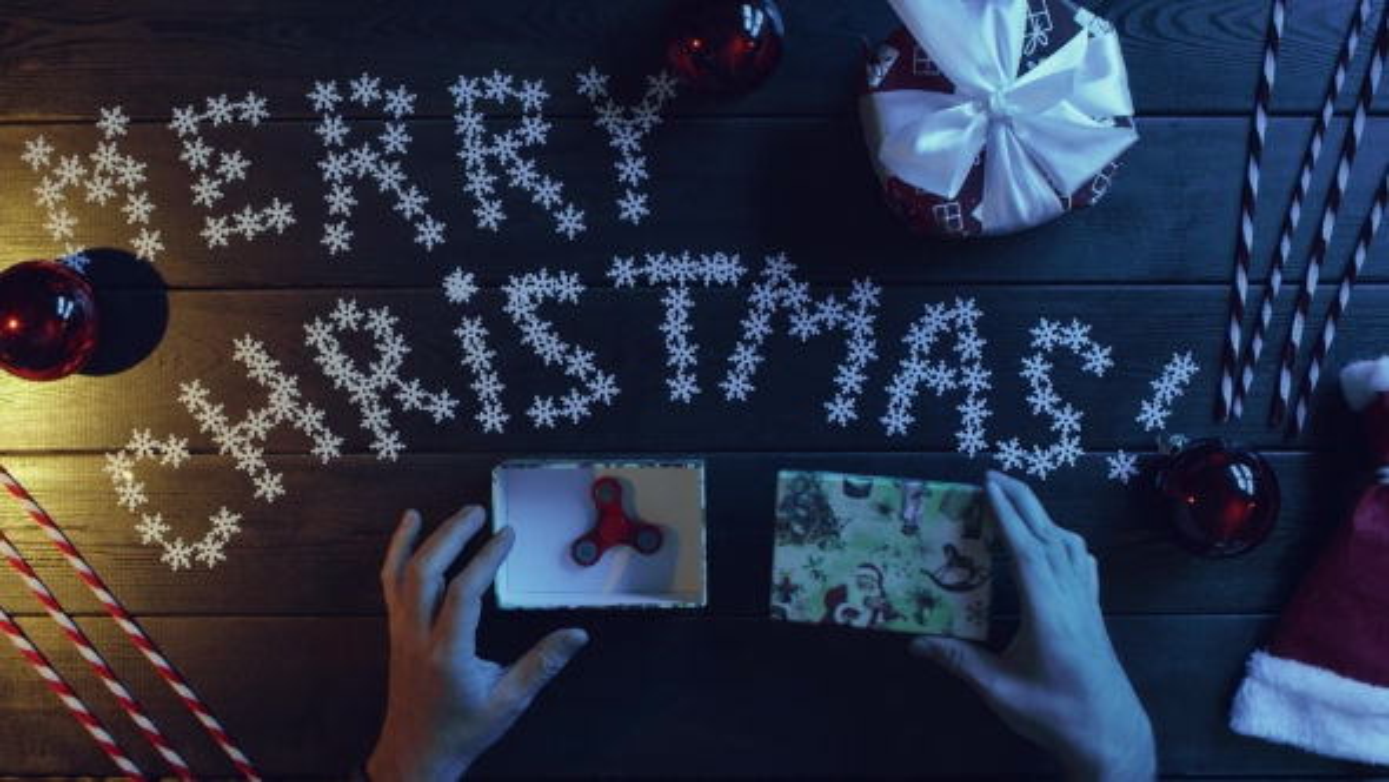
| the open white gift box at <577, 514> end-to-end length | 148 mm |
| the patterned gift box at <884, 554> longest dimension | 145 mm |
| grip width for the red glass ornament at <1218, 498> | 80 mm |
